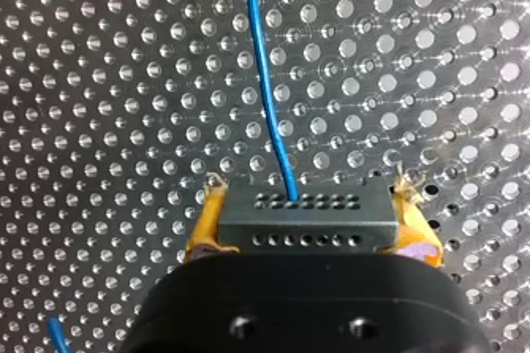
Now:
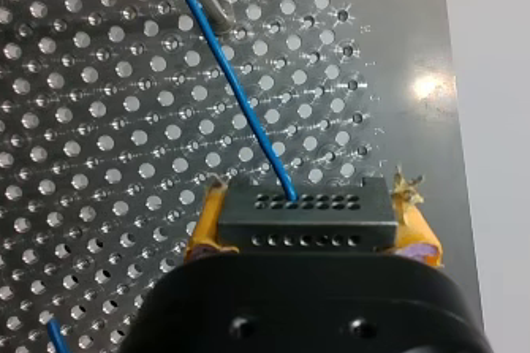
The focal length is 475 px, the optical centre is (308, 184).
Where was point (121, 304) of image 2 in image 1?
out of view
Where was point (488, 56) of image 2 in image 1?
out of view
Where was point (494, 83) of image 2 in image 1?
out of view
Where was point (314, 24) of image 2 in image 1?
out of view
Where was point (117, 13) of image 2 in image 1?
out of view
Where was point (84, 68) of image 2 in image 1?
out of view
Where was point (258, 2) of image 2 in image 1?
out of view
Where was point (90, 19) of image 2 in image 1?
out of view
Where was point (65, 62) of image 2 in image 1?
out of view
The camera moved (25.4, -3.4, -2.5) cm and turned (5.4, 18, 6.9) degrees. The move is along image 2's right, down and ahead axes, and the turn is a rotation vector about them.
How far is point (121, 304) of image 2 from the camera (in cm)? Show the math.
Same point in image 1: out of view, so can't triangulate
Estimated depth ≈ 30.4 cm
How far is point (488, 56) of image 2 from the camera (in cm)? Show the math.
Same point in image 1: out of view, so can't triangulate
Estimated depth ≈ 33.1 cm
